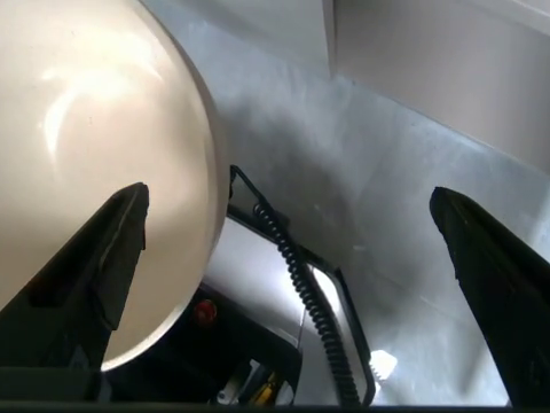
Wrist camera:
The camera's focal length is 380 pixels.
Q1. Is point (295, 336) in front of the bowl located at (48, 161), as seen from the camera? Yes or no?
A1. No.

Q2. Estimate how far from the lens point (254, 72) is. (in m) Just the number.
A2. 0.652

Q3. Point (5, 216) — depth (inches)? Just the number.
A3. 7.2

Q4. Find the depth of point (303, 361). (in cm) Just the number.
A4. 43.4

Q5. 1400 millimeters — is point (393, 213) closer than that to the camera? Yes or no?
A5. Yes.

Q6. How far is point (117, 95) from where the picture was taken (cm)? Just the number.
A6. 17.7

